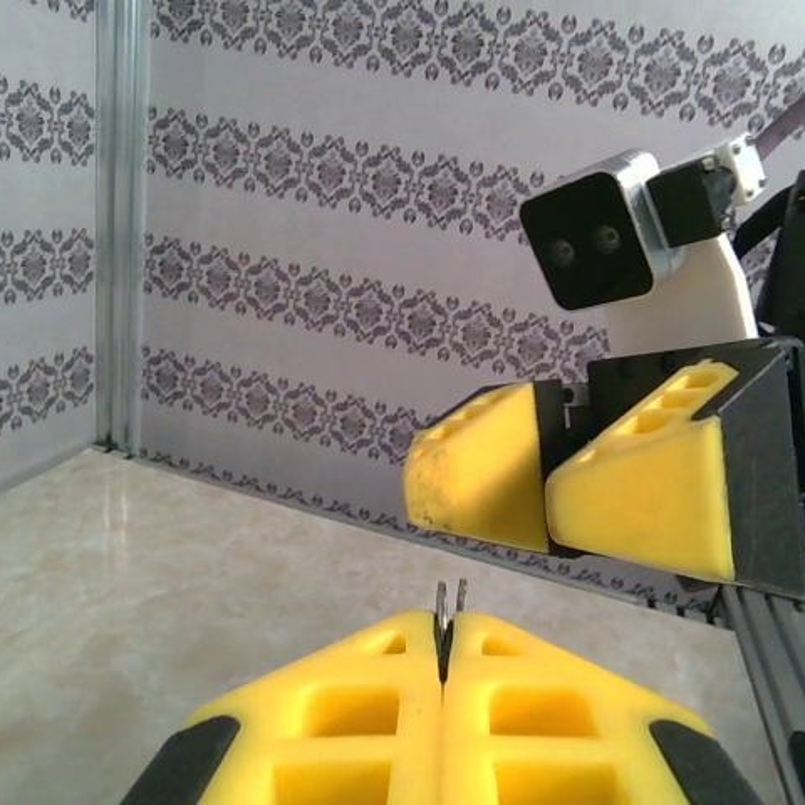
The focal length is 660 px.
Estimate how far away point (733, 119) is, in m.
0.577
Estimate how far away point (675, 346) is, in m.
0.219
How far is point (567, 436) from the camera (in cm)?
22.7
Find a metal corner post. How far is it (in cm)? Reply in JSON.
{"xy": [119, 403], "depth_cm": 79.3}
